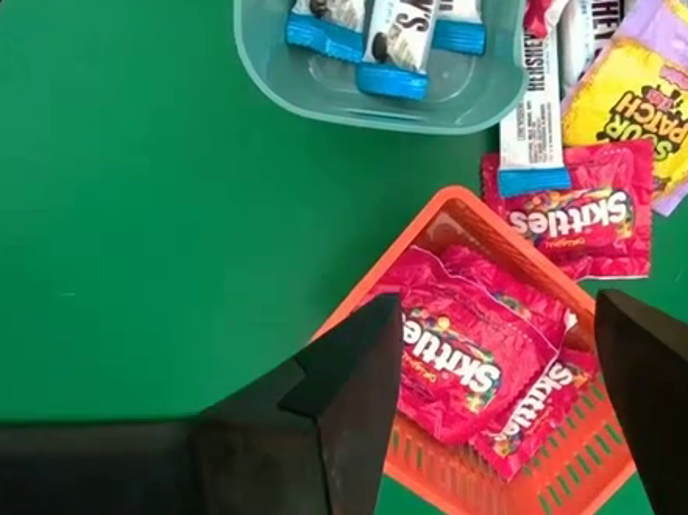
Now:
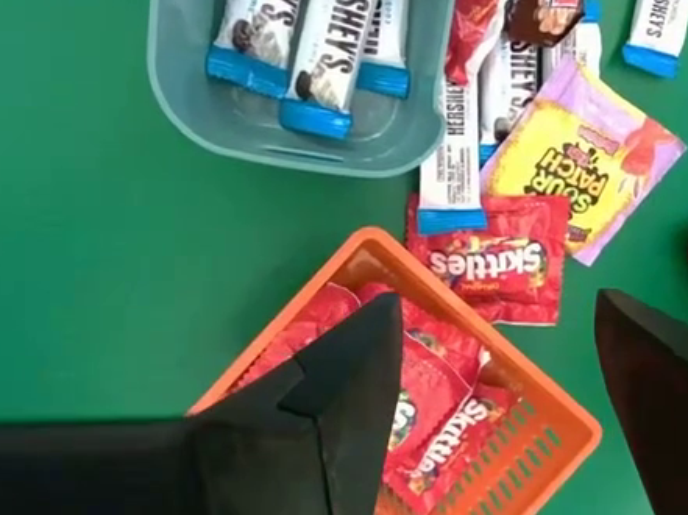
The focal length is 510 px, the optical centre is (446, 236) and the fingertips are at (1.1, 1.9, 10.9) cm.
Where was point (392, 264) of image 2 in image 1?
[473, 226]
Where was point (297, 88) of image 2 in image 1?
[373, 50]
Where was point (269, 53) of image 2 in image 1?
[345, 17]
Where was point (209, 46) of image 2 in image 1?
[288, 13]
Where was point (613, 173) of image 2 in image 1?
out of view
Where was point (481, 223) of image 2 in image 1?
[564, 183]
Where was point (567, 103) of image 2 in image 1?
[648, 41]
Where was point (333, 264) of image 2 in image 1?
[416, 225]
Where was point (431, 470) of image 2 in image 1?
[516, 434]
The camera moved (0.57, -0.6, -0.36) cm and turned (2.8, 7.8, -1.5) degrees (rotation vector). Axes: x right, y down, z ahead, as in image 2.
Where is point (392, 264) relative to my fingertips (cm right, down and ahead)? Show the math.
In image 1: (473, 226)
Lens distortion: small
With the camera's turn undone = (473, 226) rotated by (-2.8, -7.8, 1.5) degrees = (403, 251)
Disparity in y = 251 - 264 = -13 px
Pixels from centre = 251 - 236 = 15 px
Depth = (focal length · move down - pixels from centre · move ahead) / disparity = (510 · (-0.6) - 15 · (-0.36)) / (-13) = (-306 - (-5.4)) / (-13) = -300.6 / (-13) = 23.1 cm
Right of the camera = (x - centre x) · depth / focal length = (392 - 446) · 23.1 / 510 = -2.4 cm
Down from the camera = (y - centre y) · depth / focal length = (264 - 236) · 23.1 / 510 = 1.3 cm
From the fingertips = (right, down, depth) - fingertips = (-2.4, 1.3, 23.1) - (1.1, 1.9, 10.9) = (-3.5, -0.6, 12.2) cm
Between the fingers? no
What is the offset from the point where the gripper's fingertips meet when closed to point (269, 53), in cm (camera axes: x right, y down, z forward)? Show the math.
In image 1: (345, 17)
Lens distortion: small
With the camera's turn undone = (345, 17) rotated by (-2.8, -7.8, 1.5) degrees = (279, 35)
Disparity in y = 35 - 53 = -18 px
Pixels from centre = 35 - 236 = -201 px
Depth = (focal length · move down - pixels from centre · move ahead) / disparity = (510 · (-0.6) - (-201) · (-0.36)) / (-18) = (-306 - 72.36) / (-18) = -378.36 / (-18) = 21.0 cm
Right of the camera = (x - centre x) · depth / focal length = (269 - 446) · 21.0 / 510 = -7.3 cm
Down from the camera = (y - centre y) · depth / focal length = (53 - 236) · 21.0 / 510 = -7.5 cm
From the fingertips = (right, down, depth) - fingertips = (-7.3, -7.5, 21.0) - (1.1, 1.9, 10.9) = (-8.4, -9.4, 10.1) cm
Between the fingers? no
